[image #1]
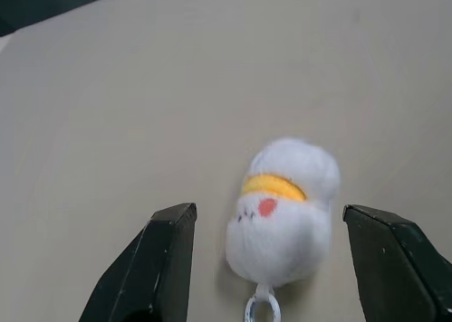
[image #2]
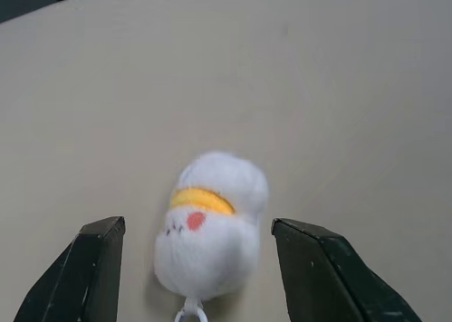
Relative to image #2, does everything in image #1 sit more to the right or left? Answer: right
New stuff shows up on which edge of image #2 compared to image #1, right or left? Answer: right
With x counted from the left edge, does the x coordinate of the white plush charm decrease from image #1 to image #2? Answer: yes
